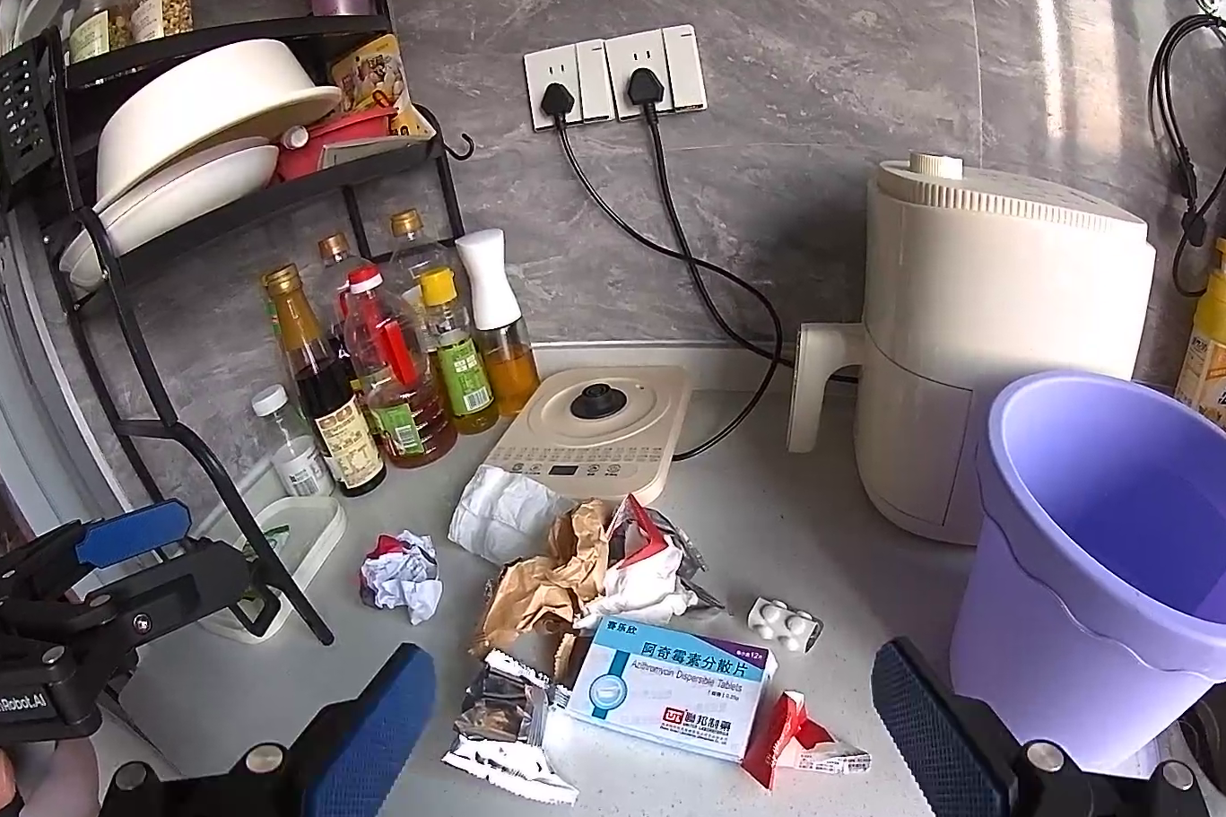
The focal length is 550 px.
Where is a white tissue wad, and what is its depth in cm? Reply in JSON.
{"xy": [508, 503], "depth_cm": 42.3}
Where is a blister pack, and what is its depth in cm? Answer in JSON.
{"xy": [783, 623], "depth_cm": 31.6}
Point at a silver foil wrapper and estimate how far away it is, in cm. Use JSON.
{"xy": [503, 722], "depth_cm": 25.7}
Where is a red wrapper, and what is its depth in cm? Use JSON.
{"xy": [795, 741], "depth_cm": 27.3}
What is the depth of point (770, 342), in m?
0.552
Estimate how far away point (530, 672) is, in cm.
31.2
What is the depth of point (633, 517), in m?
0.347
